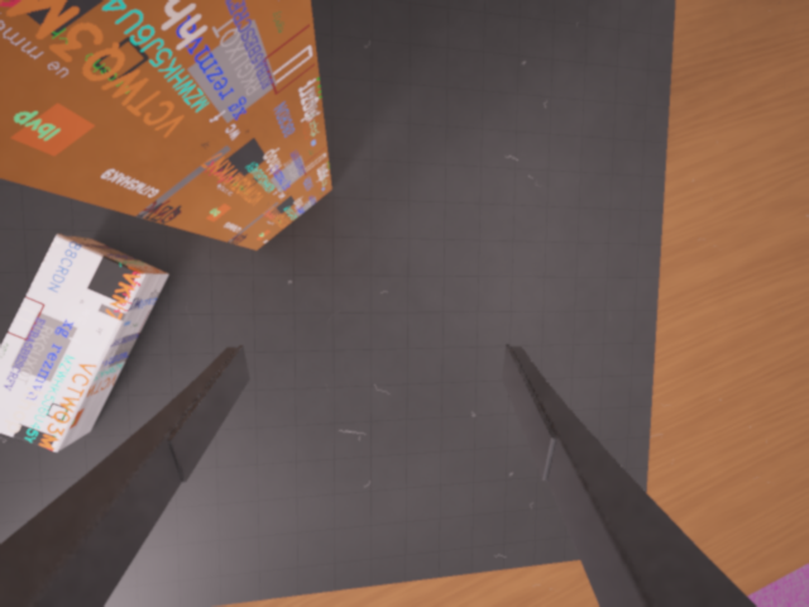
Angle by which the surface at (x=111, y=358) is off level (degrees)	90 degrees
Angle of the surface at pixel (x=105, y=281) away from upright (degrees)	90 degrees
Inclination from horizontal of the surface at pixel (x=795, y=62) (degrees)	0 degrees
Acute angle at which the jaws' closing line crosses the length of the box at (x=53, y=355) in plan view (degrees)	63 degrees
